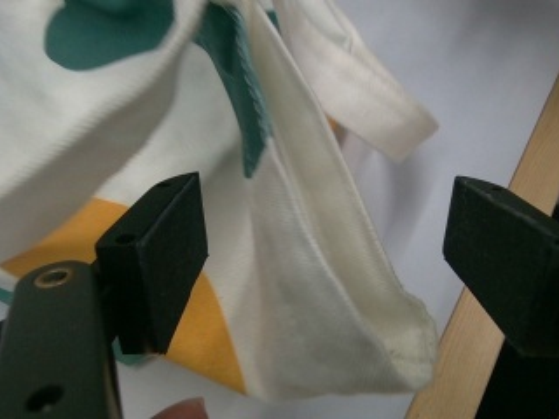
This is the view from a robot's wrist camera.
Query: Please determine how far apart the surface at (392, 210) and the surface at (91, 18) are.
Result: 199 mm
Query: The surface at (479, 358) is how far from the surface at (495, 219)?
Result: 118 mm
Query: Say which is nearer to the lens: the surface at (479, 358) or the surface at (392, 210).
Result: the surface at (479, 358)
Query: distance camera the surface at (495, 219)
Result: 85 mm
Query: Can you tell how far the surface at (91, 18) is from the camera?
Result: 217 mm
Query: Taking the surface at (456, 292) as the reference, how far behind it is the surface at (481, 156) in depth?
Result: 32 mm
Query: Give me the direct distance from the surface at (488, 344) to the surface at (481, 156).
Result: 107 mm
